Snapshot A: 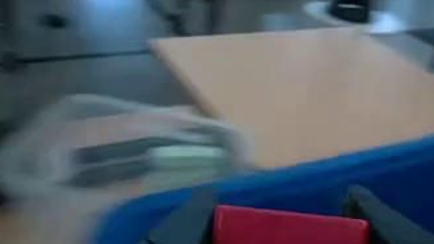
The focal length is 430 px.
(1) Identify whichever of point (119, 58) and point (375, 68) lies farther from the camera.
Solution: point (119, 58)
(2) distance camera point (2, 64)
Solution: 221cm
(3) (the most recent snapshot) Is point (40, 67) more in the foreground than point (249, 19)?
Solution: yes
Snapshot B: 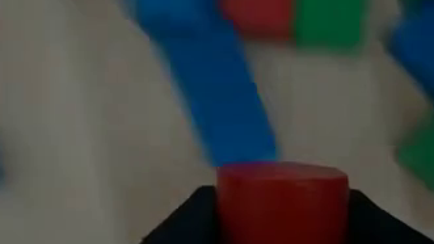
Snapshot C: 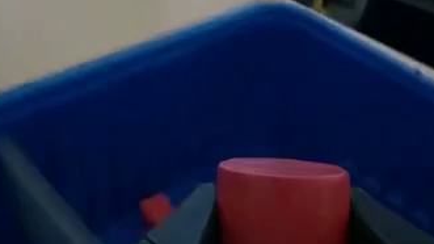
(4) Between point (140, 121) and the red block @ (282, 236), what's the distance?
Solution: 34cm
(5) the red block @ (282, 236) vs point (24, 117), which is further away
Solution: point (24, 117)
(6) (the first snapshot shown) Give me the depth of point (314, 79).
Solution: 105cm
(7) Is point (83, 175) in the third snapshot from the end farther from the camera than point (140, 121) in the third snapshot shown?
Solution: yes
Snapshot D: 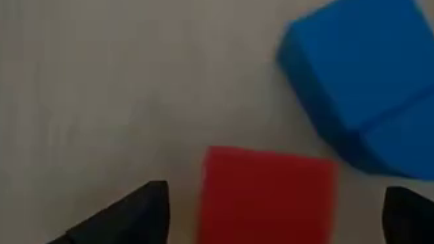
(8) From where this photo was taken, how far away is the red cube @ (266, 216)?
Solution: 10cm
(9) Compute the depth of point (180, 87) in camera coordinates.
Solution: 13cm
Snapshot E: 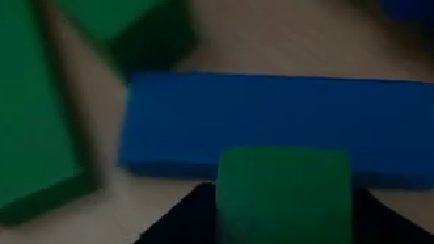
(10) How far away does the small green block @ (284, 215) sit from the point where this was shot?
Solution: 9cm
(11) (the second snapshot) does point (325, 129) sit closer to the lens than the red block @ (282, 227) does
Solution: no
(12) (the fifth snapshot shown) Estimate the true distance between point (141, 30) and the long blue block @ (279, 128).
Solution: 5cm
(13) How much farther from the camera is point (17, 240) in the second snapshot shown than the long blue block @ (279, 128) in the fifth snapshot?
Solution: 8cm
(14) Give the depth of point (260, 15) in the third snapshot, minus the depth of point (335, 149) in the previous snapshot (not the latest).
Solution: 34cm
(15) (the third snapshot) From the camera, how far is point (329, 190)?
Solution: 8cm
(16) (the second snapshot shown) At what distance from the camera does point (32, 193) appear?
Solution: 20cm
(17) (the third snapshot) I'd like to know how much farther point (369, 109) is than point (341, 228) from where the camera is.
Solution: 36cm
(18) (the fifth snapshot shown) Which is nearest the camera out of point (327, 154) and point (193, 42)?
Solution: point (327, 154)
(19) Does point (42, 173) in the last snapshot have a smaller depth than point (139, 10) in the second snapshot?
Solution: yes
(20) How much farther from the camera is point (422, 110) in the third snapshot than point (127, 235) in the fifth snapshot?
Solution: 28cm
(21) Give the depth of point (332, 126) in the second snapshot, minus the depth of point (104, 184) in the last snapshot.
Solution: 6cm
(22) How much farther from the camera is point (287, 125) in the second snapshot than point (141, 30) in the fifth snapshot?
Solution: 7cm
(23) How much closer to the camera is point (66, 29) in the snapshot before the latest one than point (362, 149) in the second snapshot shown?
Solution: 6cm
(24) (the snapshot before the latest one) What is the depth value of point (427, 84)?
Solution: 10cm
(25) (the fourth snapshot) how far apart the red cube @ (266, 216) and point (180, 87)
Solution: 5cm
